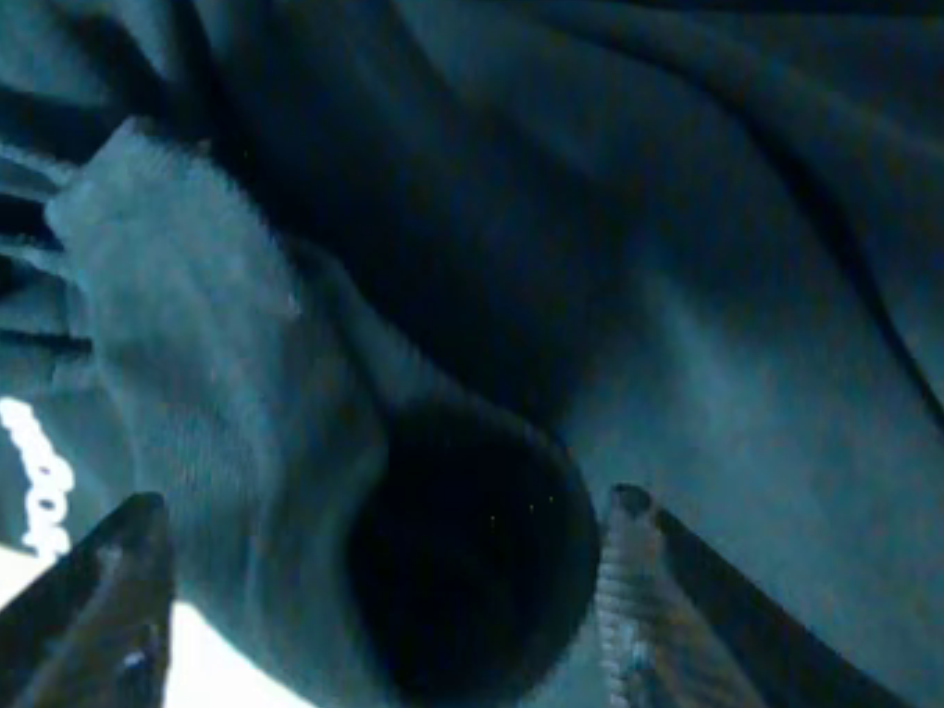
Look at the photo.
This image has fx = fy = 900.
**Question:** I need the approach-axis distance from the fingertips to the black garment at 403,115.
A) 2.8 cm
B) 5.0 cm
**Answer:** B

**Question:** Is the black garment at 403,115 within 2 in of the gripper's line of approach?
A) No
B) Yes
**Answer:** B

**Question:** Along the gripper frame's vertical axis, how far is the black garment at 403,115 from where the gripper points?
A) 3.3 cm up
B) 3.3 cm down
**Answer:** A

